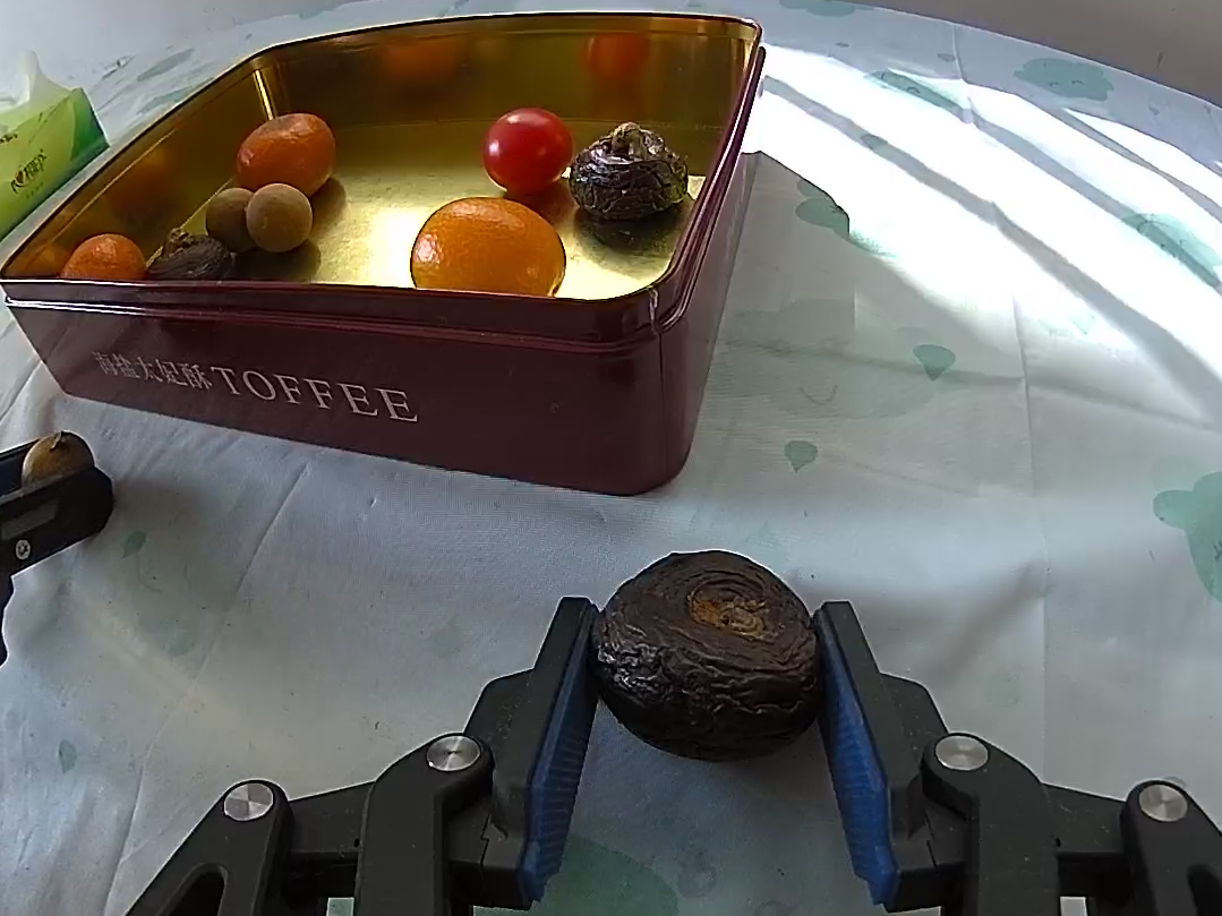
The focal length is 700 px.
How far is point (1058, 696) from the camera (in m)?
0.118
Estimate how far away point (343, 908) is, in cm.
9.1
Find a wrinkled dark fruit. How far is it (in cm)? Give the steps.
Location: (703, 644)
Endpoints: (594, 655), (817, 655)
Size in the image = 817 - 594 = 223 px
Physical size ≈ 3.5 cm
Distance = focal length · physical size / size in the image = 700 · 3.5 / 223 = 11.0 cm
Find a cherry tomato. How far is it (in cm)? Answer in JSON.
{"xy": [527, 148], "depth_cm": 21.0}
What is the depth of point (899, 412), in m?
0.165
